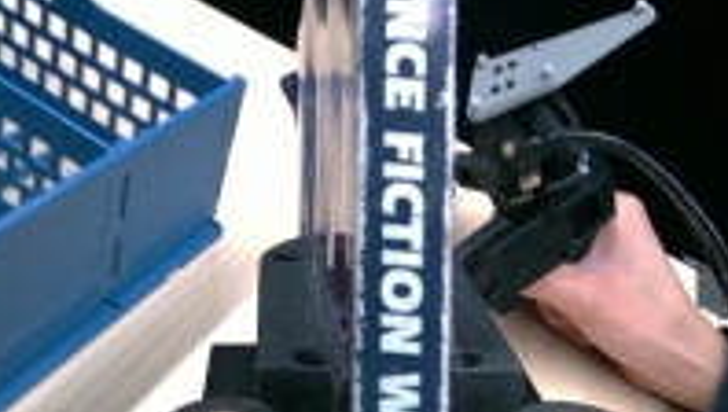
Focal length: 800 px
1. What distance is the surface at (16, 218) from the camera at? Round it.
10in
2. What distance is the surface at (75, 163) from the camera at? Round it.
13in
3. What distance is the surface at (189, 222) from the camera at? Round it.
16in
4. What distance is the surface at (435, 119) from the camera at? Round it.
3in
5. What distance is the surface at (608, 215) from the camera at? Round it.
15in
6. What distance is the surface at (369, 266) from the camera at? Round it.
3in
